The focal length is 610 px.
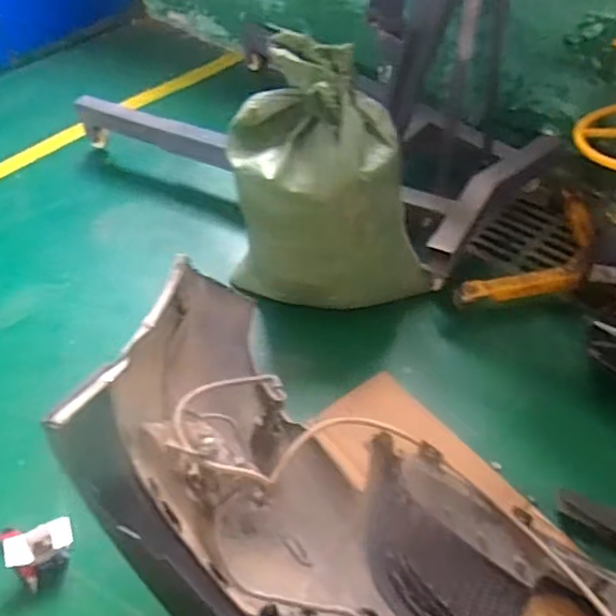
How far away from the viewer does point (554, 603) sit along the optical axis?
1264mm

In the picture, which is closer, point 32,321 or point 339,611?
point 339,611

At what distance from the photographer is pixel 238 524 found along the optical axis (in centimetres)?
122.6

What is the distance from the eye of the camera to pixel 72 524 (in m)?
1.414

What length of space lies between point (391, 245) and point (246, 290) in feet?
1.556

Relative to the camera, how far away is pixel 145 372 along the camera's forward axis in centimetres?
124.3

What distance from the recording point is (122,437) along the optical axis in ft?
3.857

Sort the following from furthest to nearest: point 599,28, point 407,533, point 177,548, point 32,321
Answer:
point 32,321, point 599,28, point 407,533, point 177,548

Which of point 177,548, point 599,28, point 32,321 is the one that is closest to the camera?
point 177,548

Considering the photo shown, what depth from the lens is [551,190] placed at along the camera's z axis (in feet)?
7.029

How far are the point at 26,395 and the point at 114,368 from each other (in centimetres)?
66.7

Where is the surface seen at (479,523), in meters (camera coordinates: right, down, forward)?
(0.370, 0.465, 1.320)

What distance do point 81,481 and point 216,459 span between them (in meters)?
0.260

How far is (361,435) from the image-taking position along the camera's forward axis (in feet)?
4.659

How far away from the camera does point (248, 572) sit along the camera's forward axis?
47.65 inches

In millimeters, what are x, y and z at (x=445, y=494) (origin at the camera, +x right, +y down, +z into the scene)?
(305, 411, 1349)

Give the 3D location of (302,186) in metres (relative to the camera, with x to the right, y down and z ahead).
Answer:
(-0.015, -0.313, 1.568)

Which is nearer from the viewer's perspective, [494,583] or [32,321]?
[494,583]

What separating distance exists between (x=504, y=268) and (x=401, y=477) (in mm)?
906

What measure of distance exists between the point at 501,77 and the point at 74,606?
6.584 ft

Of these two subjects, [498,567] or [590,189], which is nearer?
[498,567]

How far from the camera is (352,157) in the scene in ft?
5.080

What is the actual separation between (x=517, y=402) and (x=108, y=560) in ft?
3.860
